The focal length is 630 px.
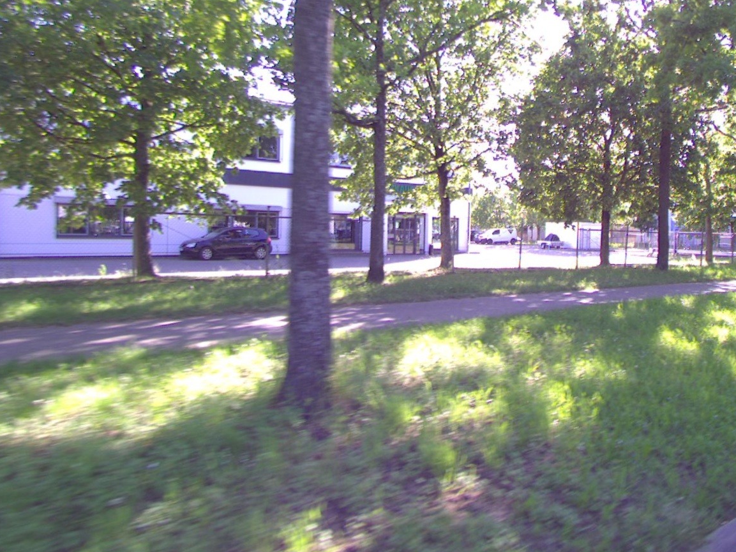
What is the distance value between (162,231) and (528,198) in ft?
52.3

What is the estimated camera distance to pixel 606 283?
1542 cm

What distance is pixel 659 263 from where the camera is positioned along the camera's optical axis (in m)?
21.0

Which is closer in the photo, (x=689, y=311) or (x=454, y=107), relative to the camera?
(x=689, y=311)

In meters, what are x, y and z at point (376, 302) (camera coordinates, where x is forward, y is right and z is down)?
(11.21, 0.19, 0.45)

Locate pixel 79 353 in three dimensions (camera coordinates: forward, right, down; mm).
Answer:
(6301, -2658, 681)

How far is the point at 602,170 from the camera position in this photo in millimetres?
22554

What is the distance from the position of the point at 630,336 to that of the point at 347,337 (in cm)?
364

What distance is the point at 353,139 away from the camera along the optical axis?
17.8 m

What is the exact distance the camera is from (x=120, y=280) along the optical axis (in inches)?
548

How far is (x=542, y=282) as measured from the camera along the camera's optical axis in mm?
14797

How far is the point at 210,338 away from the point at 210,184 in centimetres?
2545

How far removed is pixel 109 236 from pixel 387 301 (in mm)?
21354

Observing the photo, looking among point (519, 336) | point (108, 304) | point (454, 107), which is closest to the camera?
point (519, 336)

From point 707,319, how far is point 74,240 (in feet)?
85.6

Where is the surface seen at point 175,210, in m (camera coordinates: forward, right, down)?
(14.47, -4.18, -1.39)

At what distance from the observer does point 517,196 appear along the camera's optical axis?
2665cm

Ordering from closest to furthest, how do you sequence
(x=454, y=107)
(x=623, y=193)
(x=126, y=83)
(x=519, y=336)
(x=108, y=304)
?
1. (x=519, y=336)
2. (x=108, y=304)
3. (x=126, y=83)
4. (x=454, y=107)
5. (x=623, y=193)

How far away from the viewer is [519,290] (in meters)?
13.5

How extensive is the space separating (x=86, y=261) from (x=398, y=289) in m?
18.4

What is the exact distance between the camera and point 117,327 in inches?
328

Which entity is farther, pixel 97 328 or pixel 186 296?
pixel 186 296

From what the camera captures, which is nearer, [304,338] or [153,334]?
[304,338]
